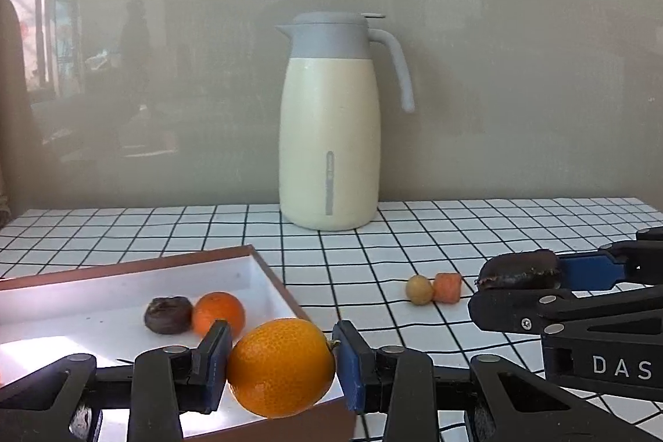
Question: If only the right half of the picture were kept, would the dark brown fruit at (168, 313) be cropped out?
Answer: yes

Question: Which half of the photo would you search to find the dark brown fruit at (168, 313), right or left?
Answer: left

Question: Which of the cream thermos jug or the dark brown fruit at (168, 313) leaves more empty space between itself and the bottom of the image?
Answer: the cream thermos jug

